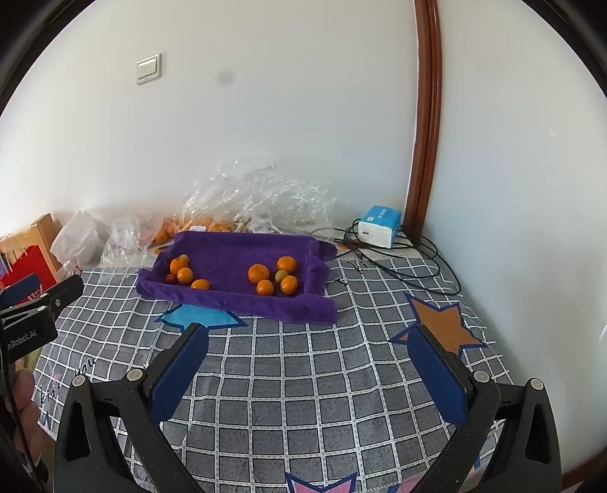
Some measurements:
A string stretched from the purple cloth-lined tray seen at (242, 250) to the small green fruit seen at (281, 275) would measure 6 inches.
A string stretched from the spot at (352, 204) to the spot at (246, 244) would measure 13 inches.
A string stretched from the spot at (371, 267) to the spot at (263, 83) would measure 21 inches.
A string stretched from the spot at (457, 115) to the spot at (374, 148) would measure 10 inches.
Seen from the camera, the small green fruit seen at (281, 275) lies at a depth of 17 inches.
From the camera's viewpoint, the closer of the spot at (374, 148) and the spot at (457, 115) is the spot at (457, 115).
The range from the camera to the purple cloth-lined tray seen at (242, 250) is 21 inches.
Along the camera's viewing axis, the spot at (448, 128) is 18 inches out.
